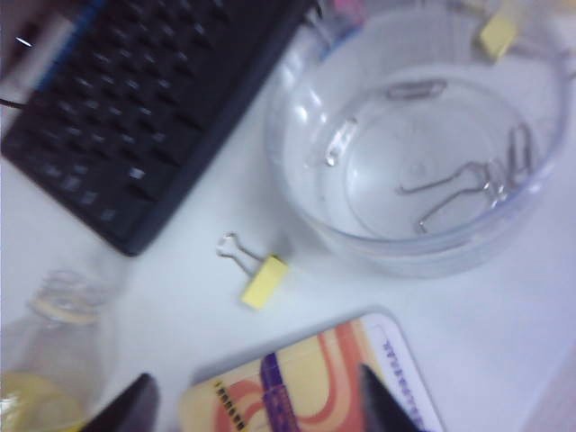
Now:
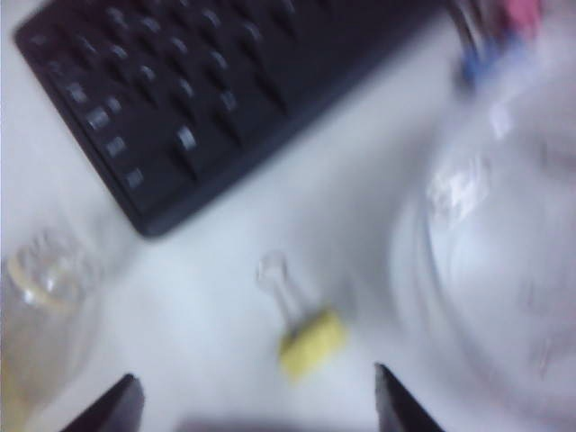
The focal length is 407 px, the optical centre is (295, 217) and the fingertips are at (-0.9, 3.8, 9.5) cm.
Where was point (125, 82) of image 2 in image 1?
[84, 150]
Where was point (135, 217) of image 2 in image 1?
[118, 243]
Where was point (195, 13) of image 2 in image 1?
[121, 86]
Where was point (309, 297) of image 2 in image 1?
[258, 254]
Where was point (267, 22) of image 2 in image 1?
[172, 72]
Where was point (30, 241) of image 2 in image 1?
[45, 283]
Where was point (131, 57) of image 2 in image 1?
[84, 132]
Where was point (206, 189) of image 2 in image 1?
[163, 205]
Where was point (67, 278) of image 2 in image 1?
[79, 299]
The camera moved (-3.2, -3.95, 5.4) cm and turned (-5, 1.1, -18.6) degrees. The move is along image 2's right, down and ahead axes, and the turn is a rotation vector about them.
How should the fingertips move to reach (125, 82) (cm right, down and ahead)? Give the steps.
In image 1: (84, 150)
Lens distortion: small
Corrected for the turn = (84, 150) rotated by (5, -1.1, 18.6) degrees = (108, 45)
Parallax in y = 45 - 82 = -37 px
Pixels from centre = 45 - 217 = -172 px
Depth = (focal length * move down - pixels from centre * move ahead) / parallax = (407 * (-3.95) - (-172) * 5.4) / (-37) = (-1607.65 - (-928.8)) / (-37) = -678.85 / (-37) = 18.3 cm
Right of the camera = (x - centre x) * depth / focal length = (125 - 295) * 18.3 / 407 = -7.6 cm
Down from the camera = (y - centre y) * depth / focal length = (82 - 217) * 18.3 / 407 = -6.1 cm
Offset = (right, down, depth) - fingertips = (-7.6, -6.1, 18.3) - (-0.9, 3.8, 9.5) = (-6.7, -9.9, 8.8) cm
Would the fingertips close on that exact spot? no
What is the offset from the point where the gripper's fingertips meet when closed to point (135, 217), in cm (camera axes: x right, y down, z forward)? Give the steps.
In image 1: (118, 243)
Lens distortion: small
Corrected for the turn = (118, 243) rotated by (5, -1.1, 18.6) degrees = (115, 148)
Parallax in y = 148 - 217 = -69 px
Pixels from centre = 148 - 217 = -69 px
Depth = (focal length * move down - pixels from centre * move ahead) / parallax = (407 * (-3.95) - (-69) * 5.4) / (-69) = (-1607.65 - (-372.6)) / (-69) = -1235.05 / (-69) = 17.9 cm
Right of the camera = (x - centre x) * depth / focal length = (135 - 295) * 17.9 / 407 = -7.0 cm
Down from the camera = (y - centre y) * depth / focal length = (217 - 217) * 17.9 / 407 = 0.0 cm
Offset = (right, down, depth) - fingertips = (-7.0, 0.0, 17.9) - (-0.9, 3.8, 9.5) = (-6.1, -3.8, 8.4) cm
Would the fingertips close on that exact spot? no
